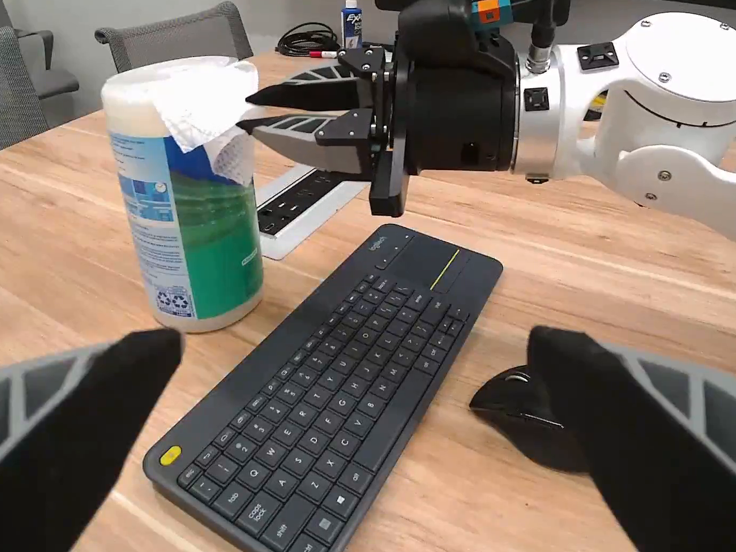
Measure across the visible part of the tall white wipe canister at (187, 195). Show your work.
Actual span ≈ 9.9 cm
Opposite edges: (126, 207), (253, 184)
Span in pixels = √((253 - 126)² + (207 - 184)²) = 129 px
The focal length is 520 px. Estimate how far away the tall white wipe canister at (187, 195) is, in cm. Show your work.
Distance = focal length × actual span / span in pixels = 520 × 9.9 / 129 = 39.9 cm
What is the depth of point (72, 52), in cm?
216.7
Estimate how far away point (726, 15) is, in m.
1.048
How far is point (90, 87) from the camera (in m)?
2.212
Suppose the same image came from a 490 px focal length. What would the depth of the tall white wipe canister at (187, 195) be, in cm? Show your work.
Distance = focal length × actual span / span in pixels = 490 × 9.9 / 129 = 37.6 cm
